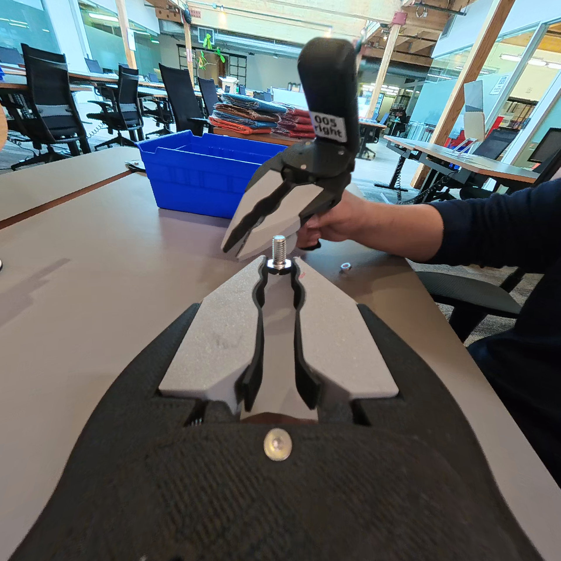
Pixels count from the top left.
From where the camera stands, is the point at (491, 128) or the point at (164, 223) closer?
The point at (164, 223) is closer.
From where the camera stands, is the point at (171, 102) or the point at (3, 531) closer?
The point at (3, 531) is closer.
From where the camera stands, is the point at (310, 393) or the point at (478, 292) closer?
The point at (310, 393) is closer.
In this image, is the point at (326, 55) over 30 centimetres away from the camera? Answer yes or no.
No.
